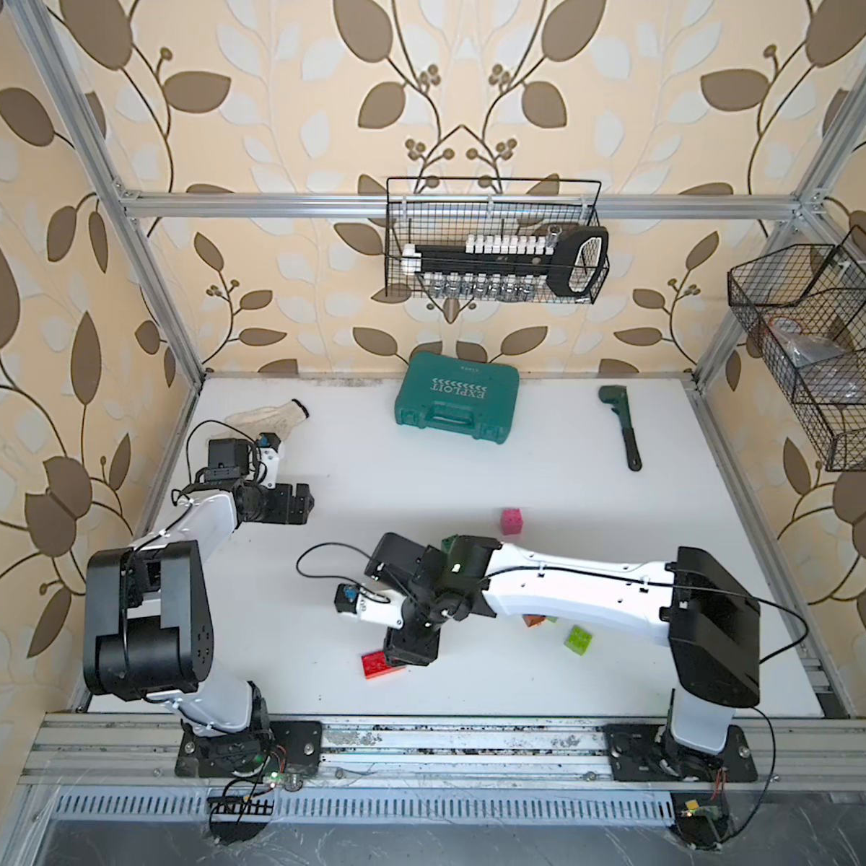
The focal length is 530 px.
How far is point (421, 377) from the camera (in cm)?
116.1
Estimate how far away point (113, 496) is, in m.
0.962
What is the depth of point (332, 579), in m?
0.680
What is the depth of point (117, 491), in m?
0.972
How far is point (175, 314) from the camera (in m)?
1.133
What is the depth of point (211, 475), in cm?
74.8
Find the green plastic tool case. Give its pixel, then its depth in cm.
(462, 395), 112.9 cm
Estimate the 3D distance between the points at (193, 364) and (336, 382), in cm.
33.3
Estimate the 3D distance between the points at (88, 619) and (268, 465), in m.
0.424
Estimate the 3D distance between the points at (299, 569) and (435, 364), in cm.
69.2
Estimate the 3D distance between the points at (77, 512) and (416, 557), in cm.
59.4
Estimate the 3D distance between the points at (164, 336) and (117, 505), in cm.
37.9
